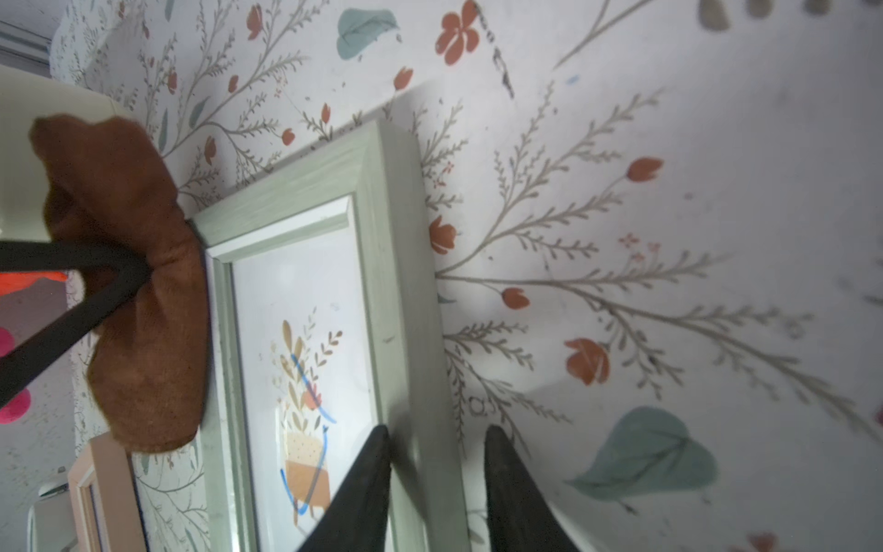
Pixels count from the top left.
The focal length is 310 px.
TCP lateral offset to the brown cloth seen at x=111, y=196: Left: 143 millimeters
tool tip to the brown cloth along axis: 69 millimeters
gripper line to the brown cloth, vertical (wrist cam): Up: 55 millimeters
